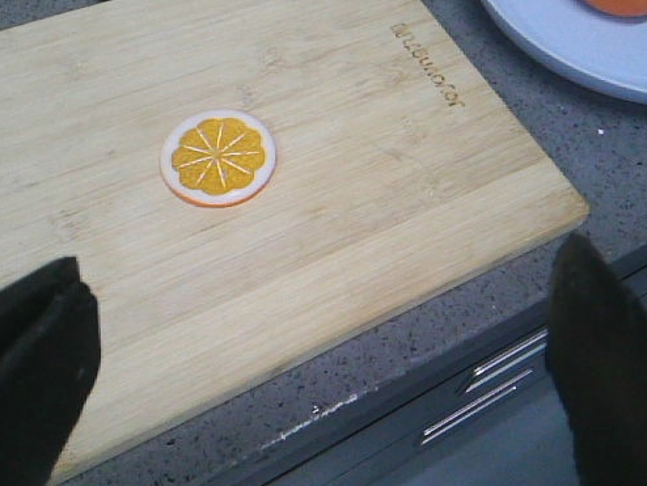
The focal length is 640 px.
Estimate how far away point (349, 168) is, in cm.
32.8
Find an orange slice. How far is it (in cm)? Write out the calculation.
Position in the image: (218, 153)
Edges: (160, 158), (275, 158)
Span in pixels = 275 - 160 = 115 px
Physical span ≈ 5.7 cm
Depth = focal length * physical span / span in pixels = 640 * 5.7 / 115 = 31.7 cm
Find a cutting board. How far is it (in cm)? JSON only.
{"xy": [410, 182], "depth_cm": 32.5}
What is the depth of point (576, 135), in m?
0.365
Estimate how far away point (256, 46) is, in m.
0.371
